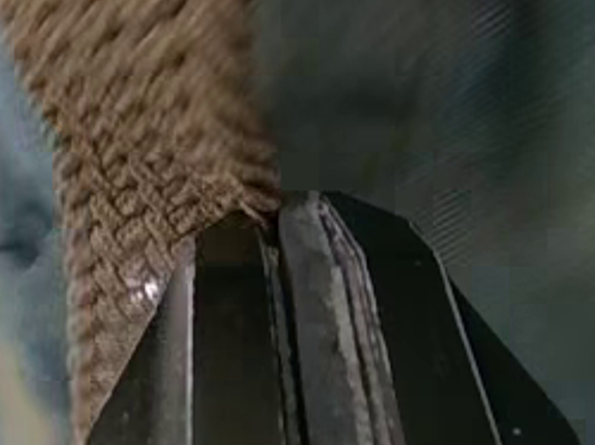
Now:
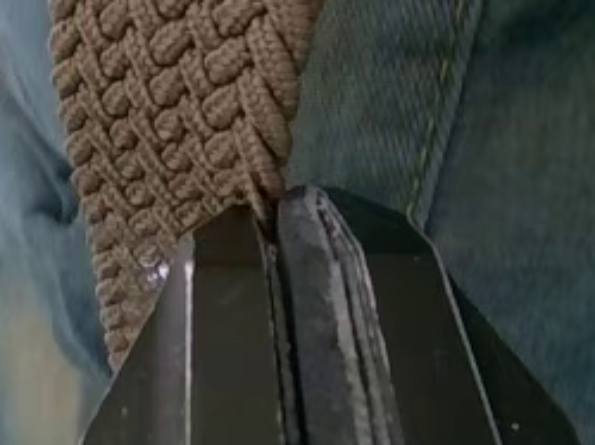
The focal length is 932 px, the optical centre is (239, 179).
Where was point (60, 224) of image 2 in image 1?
[32, 256]
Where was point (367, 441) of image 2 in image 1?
on the gripper
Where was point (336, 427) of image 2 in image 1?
on the gripper
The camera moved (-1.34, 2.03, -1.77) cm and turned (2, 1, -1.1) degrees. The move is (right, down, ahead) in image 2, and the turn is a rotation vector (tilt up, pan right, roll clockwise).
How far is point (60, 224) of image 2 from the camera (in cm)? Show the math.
Same point in image 1: (32, 256)
Lens distortion: small
With the camera's turn undone = (32, 256) rotated by (-2, -1, 1.1) degrees = (12, 285)
Shift in y = 285 - 224 = 61 px
Pixels from centre = 285 - 179 = 106 px
Depth = (focal length * move down - pixels from centre * move ahead) / shift = (932 * 2.03 - 106 * (-1.77)) / 61 = (1891.96 - (-187.62)) / 61 = 2079.58 / 61 = 34.1 cm
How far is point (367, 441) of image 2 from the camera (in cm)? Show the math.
Same point in image 1: it moves with the camera, so can't triangulate
Estimated depth ≈ 6.1 cm
